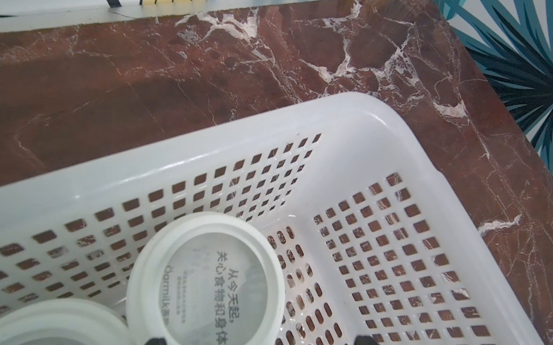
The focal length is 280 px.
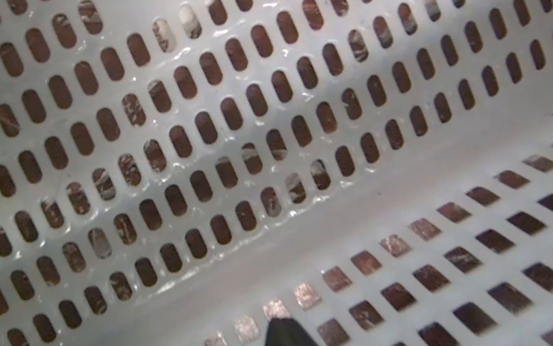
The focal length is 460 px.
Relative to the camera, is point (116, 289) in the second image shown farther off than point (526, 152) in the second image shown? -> No
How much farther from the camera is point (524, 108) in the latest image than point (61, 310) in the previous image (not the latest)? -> 9.4 cm
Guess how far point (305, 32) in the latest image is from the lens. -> 15.9 cm
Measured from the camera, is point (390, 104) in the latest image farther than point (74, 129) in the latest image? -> Yes
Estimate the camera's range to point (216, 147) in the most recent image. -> 15.7 cm
